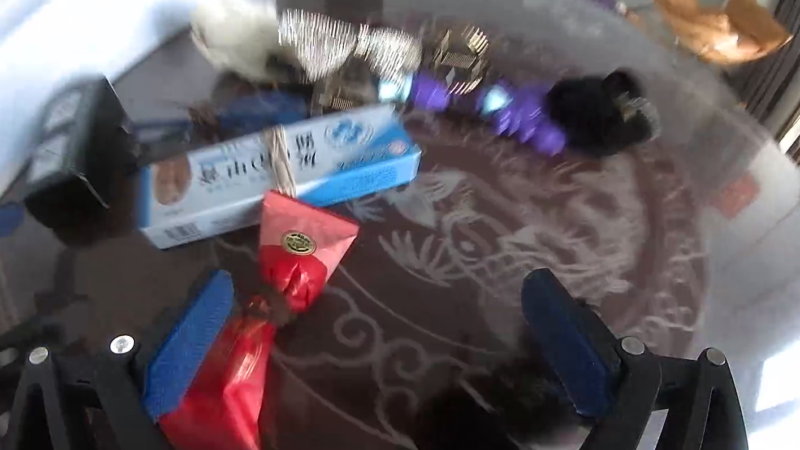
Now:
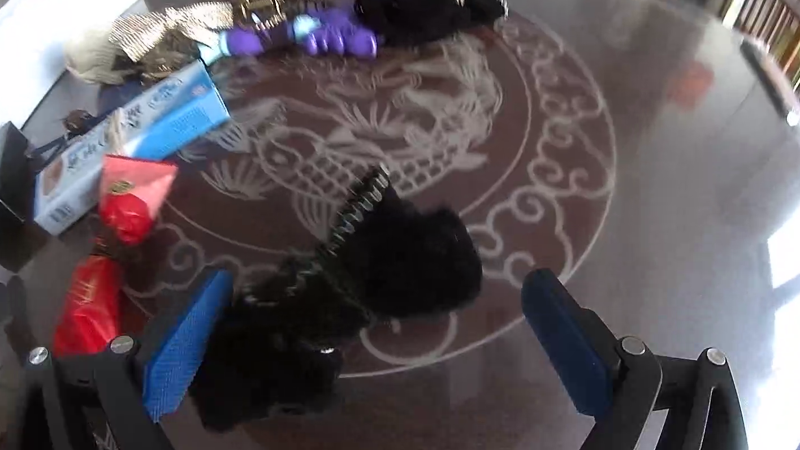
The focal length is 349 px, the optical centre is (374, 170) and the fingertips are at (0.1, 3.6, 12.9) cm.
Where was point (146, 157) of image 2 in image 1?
[316, 203]
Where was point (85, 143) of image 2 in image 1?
[227, 155]
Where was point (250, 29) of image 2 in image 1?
[441, 87]
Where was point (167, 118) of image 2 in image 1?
[356, 168]
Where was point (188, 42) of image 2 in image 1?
[370, 74]
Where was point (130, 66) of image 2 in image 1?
[289, 75]
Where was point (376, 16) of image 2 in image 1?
[570, 118]
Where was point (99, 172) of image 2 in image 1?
[254, 205]
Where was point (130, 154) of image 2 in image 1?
[301, 197]
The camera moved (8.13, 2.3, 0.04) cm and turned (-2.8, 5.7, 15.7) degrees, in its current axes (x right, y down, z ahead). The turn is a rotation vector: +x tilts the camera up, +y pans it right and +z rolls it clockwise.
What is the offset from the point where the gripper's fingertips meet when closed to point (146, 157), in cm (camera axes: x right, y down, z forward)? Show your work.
Same point in image 1: (316, 203)
Lens distortion: too large to triangulate
Depth ≈ 15.7 cm
Right of the camera ≈ -12.2 cm
Down from the camera ≈ -0.7 cm
Offset = (right, down, depth) - fingertips = (-12.2, -0.7, 15.7) - (0.1, 3.6, 12.9) = (-12.3, -4.3, 2.8) cm
Between the fingers? no
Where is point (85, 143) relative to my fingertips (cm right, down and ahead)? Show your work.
Same point in image 1: (227, 155)
Lens distortion: too large to triangulate
Depth ≈ 14.8 cm
Right of the camera ≈ -16.6 cm
Down from the camera ≈ -1.6 cm
Offset = (right, down, depth) - fingertips = (-16.6, -1.6, 14.8) - (0.1, 3.6, 12.9) = (-16.7, -5.2, 1.9) cm
Between the fingers? no
